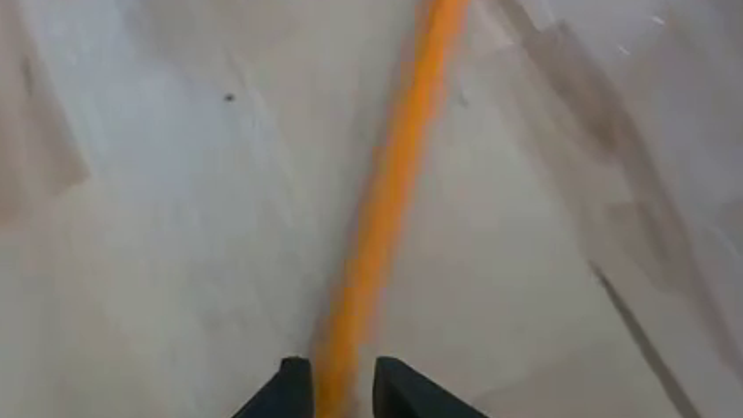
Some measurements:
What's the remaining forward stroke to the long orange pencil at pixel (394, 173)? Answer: around 2.9 centimetres
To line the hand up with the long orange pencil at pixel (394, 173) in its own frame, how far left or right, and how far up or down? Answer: right: 1.0 centimetres, up: 3.7 centimetres
